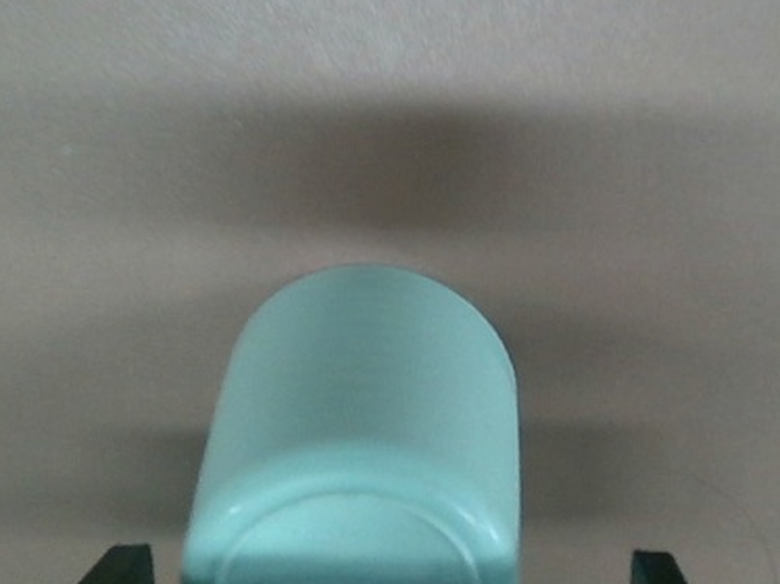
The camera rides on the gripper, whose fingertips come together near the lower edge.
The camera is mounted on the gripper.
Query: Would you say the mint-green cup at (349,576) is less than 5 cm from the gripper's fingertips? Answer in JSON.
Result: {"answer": true}
